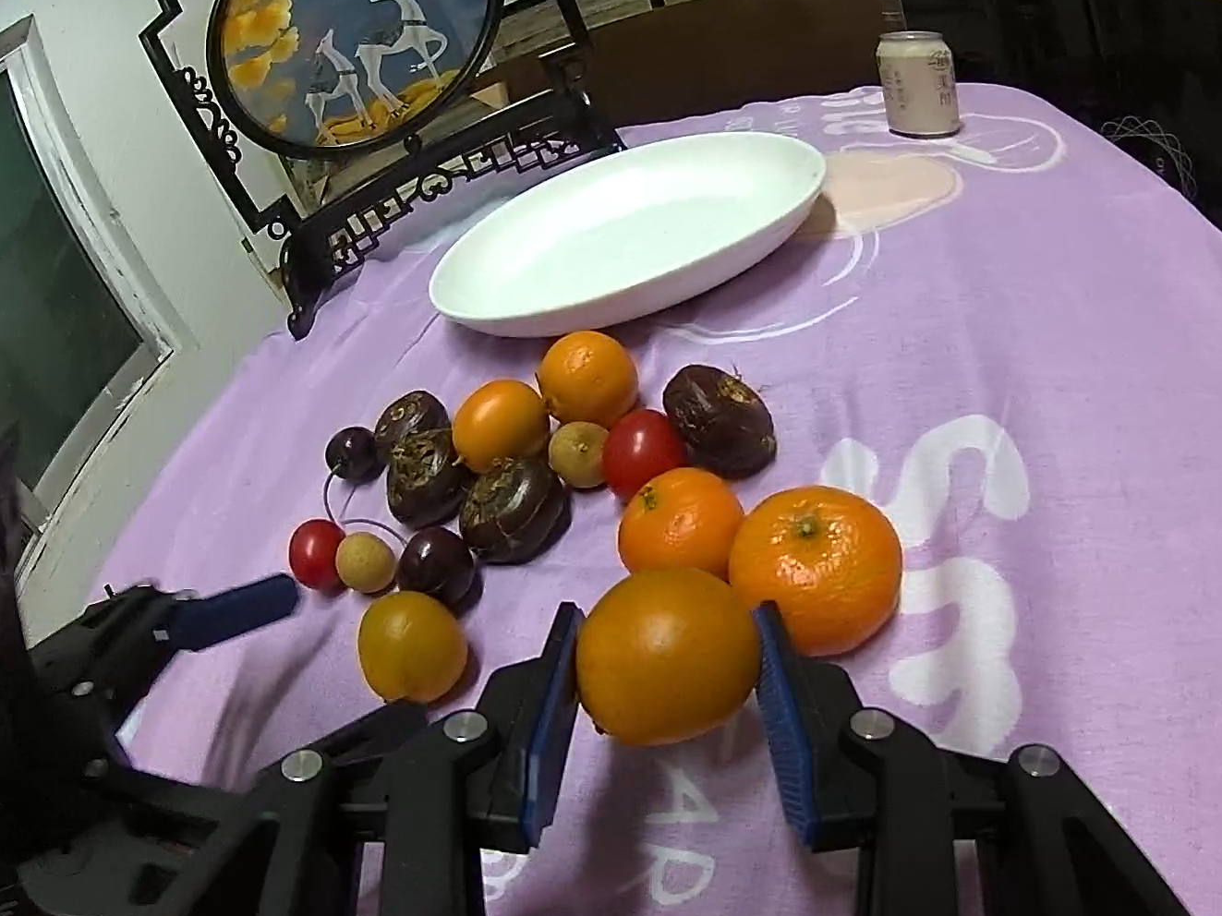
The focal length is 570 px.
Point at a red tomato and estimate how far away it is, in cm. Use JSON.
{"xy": [640, 449], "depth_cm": 18.6}
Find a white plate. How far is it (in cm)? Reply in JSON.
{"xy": [635, 232], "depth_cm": 35.4}
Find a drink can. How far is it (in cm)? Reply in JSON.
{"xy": [917, 69], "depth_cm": 33.0}
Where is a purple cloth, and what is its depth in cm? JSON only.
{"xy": [1153, 519], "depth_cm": 12.7}
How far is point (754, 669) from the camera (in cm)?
10.4
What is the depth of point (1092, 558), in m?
0.129
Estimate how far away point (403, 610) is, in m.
0.156
